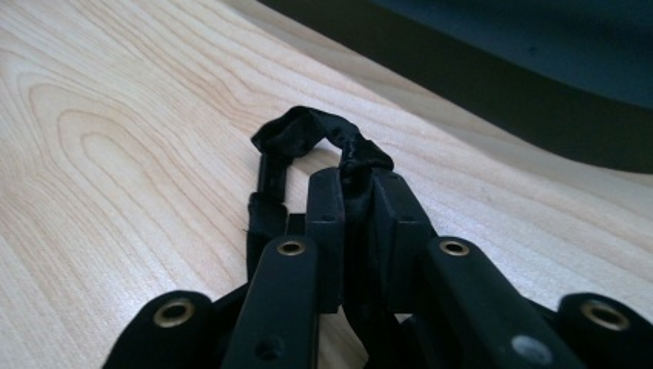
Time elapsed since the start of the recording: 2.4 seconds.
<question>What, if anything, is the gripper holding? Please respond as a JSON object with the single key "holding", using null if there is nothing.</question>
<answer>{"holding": "black fabric strap"}</answer>
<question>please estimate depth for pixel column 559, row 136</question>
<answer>approx. 113 mm</answer>
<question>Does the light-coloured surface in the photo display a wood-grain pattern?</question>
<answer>Yes, the surface displays a wood-grain pattern.</answer>
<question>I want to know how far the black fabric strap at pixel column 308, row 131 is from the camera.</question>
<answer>approx. 112 mm</answer>
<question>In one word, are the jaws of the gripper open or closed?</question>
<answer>Closed</answer>
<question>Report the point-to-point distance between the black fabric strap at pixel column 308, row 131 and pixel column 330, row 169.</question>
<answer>approx. 18 mm</answer>
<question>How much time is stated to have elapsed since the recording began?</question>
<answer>2.4 seconds</answer>
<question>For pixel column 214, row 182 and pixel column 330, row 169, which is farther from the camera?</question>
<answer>pixel column 214, row 182</answer>
